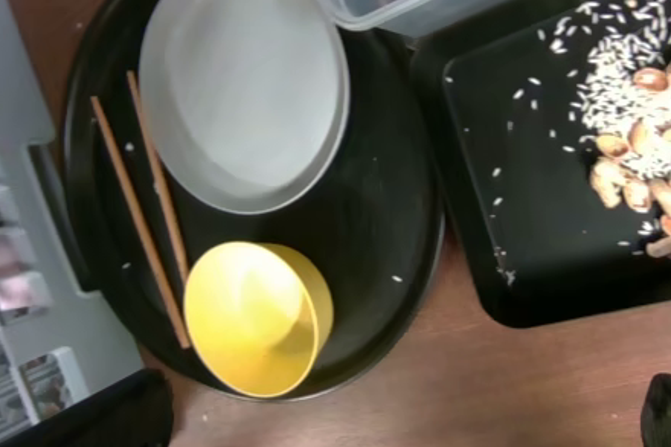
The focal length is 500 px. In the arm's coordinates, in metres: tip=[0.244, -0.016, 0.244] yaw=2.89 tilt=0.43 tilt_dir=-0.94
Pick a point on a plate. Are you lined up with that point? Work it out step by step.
Plate: at (244, 66)
Spot straight below the gripper: (532, 211)
Gap right in the picture ≈ -0.221 m
Gap up in the picture ≈ 0.102 m
Picture right, in the arm's axes = (cos(yaw), sin(yaw)) = (cos(2.89), sin(2.89)) = (-0.969, 0.249)
Picture up, in the arm's axes = (-sin(yaw), cos(yaw)) = (-0.249, -0.969)
Move = gap right × picture right + gap up × picture up = -0.221 × (-0.969, 0.249) + 0.102 × (-0.249, -0.969) = (0.189, -0.154) m
New position = tip + move = (0.244, -0.016) + (0.189, -0.154) = (0.433, -0.170) m
Length of the move = √(0.189² + (-0.154)²) = 0.244 m
Lined up (within 0.02 m)? 0.244 ≥ 0.02, so no
